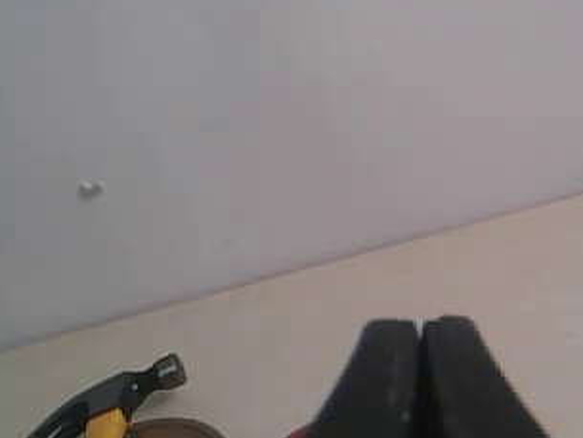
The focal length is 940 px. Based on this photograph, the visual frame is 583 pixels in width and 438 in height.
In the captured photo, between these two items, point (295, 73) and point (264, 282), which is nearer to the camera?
point (295, 73)

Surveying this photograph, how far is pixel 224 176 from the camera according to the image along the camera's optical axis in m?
0.764

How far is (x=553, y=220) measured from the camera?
68.6 centimetres

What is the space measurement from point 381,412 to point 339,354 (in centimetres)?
58.5

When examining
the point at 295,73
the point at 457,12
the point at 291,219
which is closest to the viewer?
the point at 457,12

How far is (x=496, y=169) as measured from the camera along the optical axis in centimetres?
70.4

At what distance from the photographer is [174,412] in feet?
2.319

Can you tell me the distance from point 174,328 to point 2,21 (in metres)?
0.277

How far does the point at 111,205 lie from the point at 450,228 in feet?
0.917

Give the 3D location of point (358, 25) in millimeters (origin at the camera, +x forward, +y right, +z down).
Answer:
(659, 47, -137)

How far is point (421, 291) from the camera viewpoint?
2.257ft

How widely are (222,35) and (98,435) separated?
285 millimetres

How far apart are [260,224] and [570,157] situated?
25.7 cm

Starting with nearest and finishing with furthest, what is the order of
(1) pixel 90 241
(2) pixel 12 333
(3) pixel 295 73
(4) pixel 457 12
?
(4) pixel 457 12 < (3) pixel 295 73 < (1) pixel 90 241 < (2) pixel 12 333

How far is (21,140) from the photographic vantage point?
30.93 inches

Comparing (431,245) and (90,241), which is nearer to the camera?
(431,245)

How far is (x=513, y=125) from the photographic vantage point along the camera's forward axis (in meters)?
0.678

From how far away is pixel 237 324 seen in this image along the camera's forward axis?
77.1cm

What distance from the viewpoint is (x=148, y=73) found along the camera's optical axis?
28.42 inches

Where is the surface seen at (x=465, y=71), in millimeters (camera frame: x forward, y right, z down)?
(661, 124, -105)

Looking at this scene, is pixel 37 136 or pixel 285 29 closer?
pixel 285 29

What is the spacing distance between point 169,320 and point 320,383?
0.704 feet

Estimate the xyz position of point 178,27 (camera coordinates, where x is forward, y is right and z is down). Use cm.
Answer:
(69.3, -8.2, -13.9)
